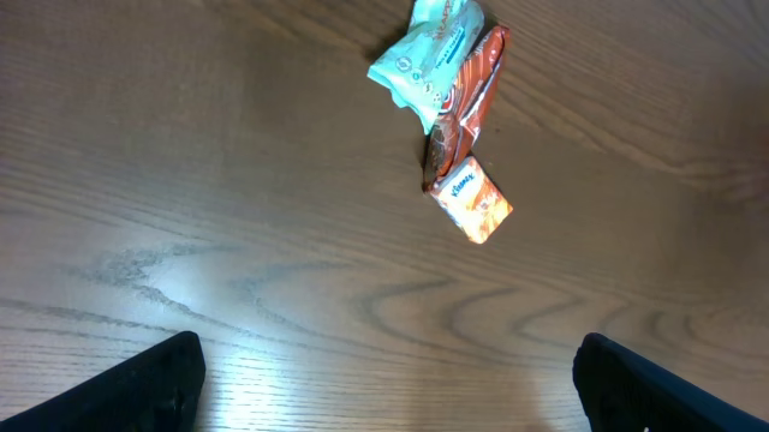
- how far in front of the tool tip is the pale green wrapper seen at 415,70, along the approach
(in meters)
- 0.287 meters
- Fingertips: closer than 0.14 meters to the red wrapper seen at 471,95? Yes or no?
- no
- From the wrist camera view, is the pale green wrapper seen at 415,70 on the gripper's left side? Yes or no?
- no
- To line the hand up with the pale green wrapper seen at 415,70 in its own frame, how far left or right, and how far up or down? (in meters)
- 0.024 meters right, 0.038 meters up
